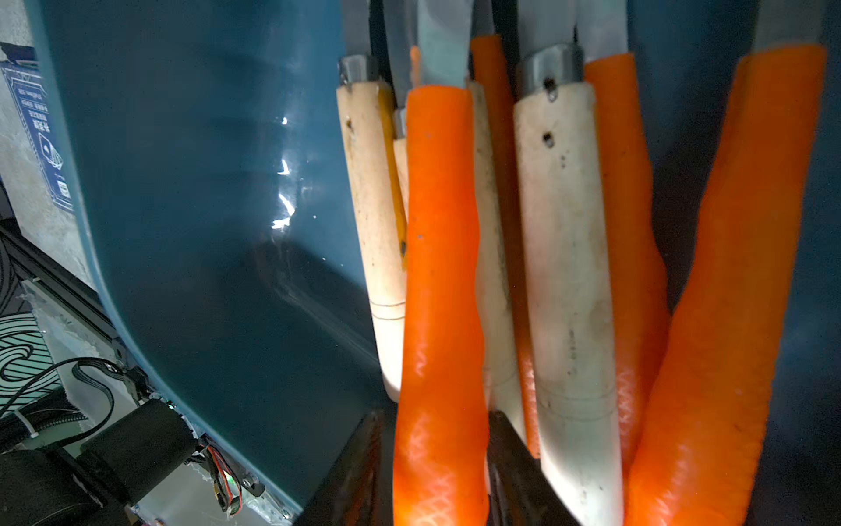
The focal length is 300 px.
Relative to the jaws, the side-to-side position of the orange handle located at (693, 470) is 7.0 centimetres right.
